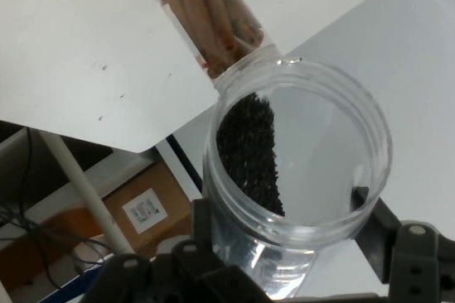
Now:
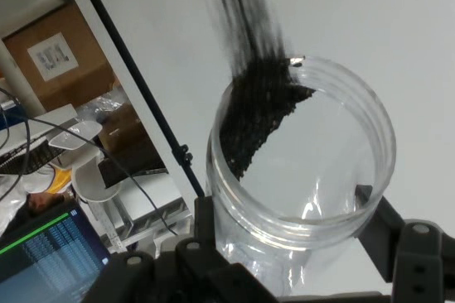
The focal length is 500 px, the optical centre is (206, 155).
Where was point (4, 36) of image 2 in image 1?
[103, 196]
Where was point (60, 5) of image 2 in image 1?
[150, 164]
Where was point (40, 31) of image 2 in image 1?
[133, 188]
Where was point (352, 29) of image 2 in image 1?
[429, 156]
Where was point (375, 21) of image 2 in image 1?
[451, 147]
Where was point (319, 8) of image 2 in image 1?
[391, 140]
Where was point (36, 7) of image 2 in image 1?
[130, 168]
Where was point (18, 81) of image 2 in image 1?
[116, 235]
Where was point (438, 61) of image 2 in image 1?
out of view
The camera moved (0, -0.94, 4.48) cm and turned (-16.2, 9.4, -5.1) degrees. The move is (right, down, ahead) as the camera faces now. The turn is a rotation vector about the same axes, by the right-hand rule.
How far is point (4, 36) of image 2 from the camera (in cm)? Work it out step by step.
Same point in image 1: (103, 196)
Lens distortion: small
With the camera's turn undone = (103, 196) rotated by (16.2, -9.4, 5.1) degrees = (13, 37)
Parallax in x = 13 - 4 = 9 px, too small to triangulate
Depth ~ 129.2 cm
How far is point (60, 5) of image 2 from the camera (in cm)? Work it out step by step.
Same point in image 1: (150, 164)
Lens distortion: small
With the camera's turn undone = (150, 164) rotated by (16.2, -9.4, 5.1) degrees = (66, 8)
Parallax in x = 66 - 60 = 6 px, too small to triangulate
Depth ~ 127.9 cm
